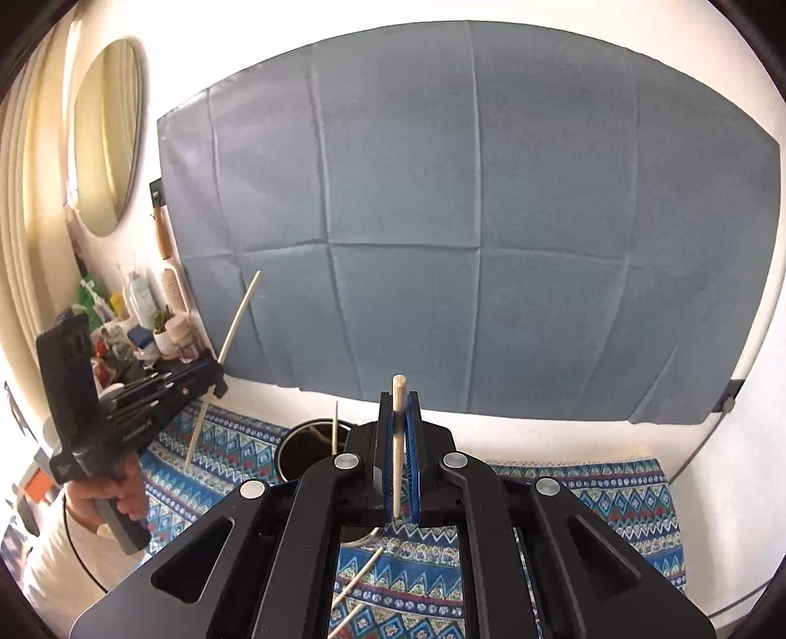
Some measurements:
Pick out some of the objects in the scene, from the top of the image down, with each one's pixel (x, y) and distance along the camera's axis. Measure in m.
1. grey cloth sheet: [503, 219]; 0.335 m
2. wooden hairbrush: [173, 288]; 0.539 m
3. white plastic bottle: [143, 304]; 0.579 m
4. small potted plant: [163, 341]; 0.587 m

